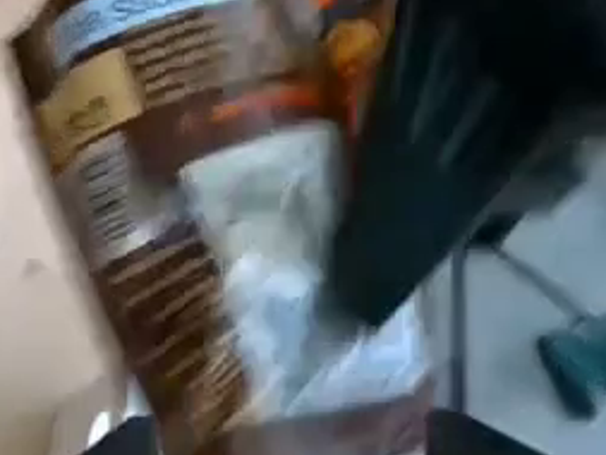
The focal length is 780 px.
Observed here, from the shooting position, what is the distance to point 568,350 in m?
2.437

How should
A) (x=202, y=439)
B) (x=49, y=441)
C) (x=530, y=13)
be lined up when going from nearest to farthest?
(x=202, y=439)
(x=530, y=13)
(x=49, y=441)

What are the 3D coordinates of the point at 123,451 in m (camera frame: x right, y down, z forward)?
(-0.021, 0.026, 0.086)

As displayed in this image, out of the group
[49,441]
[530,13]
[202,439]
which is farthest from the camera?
[49,441]

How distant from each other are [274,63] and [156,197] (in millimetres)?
35

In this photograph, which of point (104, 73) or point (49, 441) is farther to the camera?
point (49, 441)

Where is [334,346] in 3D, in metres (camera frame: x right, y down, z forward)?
(0.006, 0.024, 0.160)

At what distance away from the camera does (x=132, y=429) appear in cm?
9.5

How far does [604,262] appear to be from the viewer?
3.011 metres

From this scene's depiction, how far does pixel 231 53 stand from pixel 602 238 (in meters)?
3.146

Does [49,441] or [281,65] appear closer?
[281,65]

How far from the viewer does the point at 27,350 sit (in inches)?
13.83

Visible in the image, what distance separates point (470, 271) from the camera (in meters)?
2.338

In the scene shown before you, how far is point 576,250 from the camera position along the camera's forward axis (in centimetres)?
290.3

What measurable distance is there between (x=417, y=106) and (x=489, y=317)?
220.8 cm

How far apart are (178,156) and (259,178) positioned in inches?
0.65

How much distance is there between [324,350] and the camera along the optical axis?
0.159 meters

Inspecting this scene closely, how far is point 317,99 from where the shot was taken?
161mm

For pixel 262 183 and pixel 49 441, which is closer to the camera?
pixel 262 183

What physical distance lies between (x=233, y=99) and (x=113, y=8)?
0.030 meters

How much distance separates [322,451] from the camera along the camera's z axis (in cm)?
15.5

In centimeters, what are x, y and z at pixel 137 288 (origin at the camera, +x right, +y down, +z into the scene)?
(-3.3, 1.2, 15.0)

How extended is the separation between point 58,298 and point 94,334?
0.084 ft
